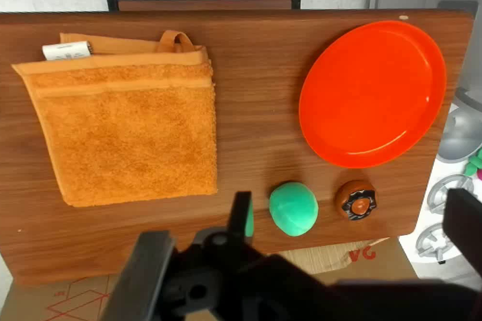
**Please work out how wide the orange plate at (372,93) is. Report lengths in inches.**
approximately 7.4 in

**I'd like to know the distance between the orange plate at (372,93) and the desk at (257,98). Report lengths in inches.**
approximately 5.7 in

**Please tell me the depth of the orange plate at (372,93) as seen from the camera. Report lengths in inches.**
approximately 17.3 in

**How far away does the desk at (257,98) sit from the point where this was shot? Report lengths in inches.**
approximately 16.2 in

